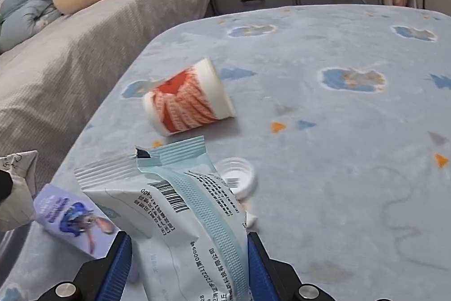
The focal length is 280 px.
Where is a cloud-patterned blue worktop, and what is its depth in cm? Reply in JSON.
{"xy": [366, 138], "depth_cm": 21.7}
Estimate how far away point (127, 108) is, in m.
0.383
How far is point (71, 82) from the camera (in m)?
0.640
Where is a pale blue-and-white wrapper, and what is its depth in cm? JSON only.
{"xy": [187, 254], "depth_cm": 10.5}
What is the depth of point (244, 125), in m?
0.282
